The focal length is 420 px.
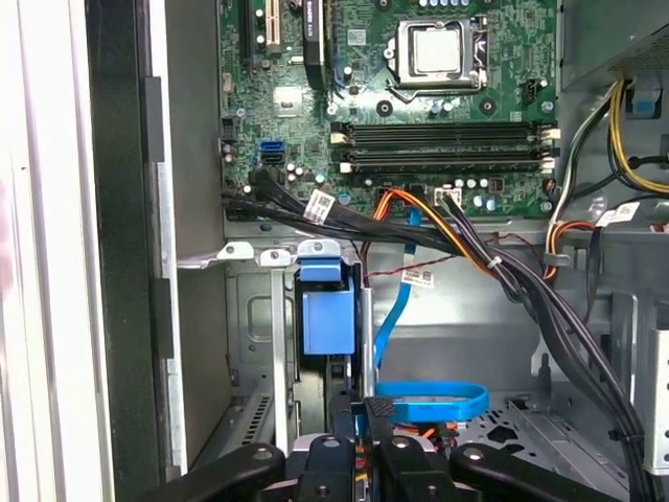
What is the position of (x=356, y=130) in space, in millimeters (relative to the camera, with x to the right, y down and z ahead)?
(18, -91, 299)

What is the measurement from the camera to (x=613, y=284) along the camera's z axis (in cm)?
24.0

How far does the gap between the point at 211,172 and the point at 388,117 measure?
5.23 inches

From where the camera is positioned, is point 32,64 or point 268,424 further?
point 32,64

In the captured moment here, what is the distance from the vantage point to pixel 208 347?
0.881 ft

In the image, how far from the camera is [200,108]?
25.7 cm

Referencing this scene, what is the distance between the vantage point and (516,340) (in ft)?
1.092

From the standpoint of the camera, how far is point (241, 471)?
0.322ft

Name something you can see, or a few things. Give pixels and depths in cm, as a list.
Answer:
- drive cage [251, 314]: 32.9 cm
- disk [324, 324]: 17.3 cm

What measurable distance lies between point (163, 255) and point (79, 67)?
0.849ft

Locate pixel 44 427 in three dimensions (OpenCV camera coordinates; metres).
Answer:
(-0.242, 0.143, 0.344)

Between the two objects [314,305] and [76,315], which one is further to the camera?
[76,315]

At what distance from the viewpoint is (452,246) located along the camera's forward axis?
0.262m

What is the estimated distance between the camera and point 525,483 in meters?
0.095

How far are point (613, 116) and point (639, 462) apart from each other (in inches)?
8.64

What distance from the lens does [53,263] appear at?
33.5 cm

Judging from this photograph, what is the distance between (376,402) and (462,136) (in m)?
0.216

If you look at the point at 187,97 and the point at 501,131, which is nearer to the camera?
the point at 187,97
